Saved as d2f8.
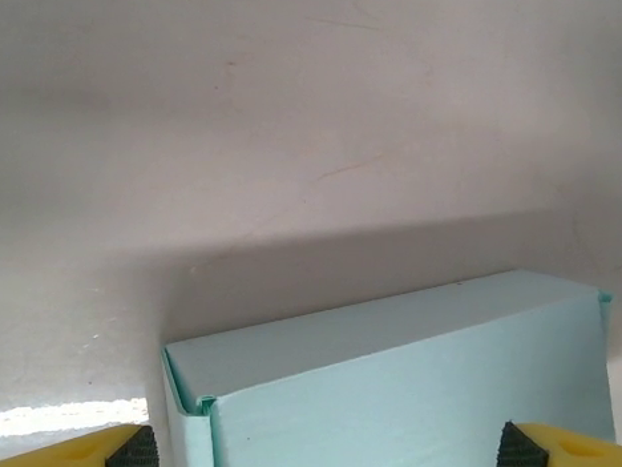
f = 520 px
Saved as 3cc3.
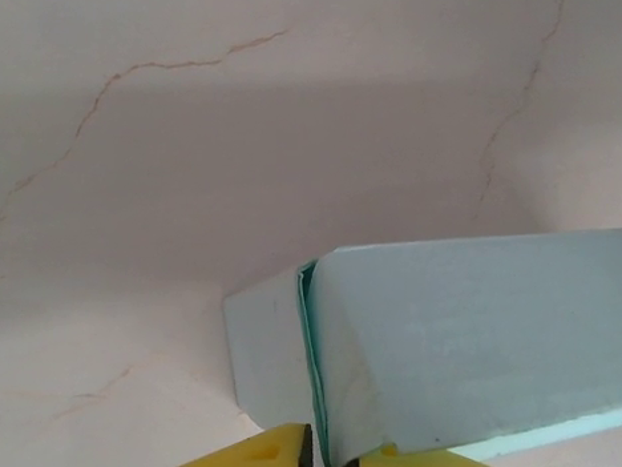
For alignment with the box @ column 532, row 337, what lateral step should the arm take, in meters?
Right: 0.036 meters.

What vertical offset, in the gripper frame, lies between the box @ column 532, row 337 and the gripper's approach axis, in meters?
Up: 0.019 meters.

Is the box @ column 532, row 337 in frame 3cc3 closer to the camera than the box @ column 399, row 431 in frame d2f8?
Yep.

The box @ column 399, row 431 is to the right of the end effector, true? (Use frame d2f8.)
Yep.

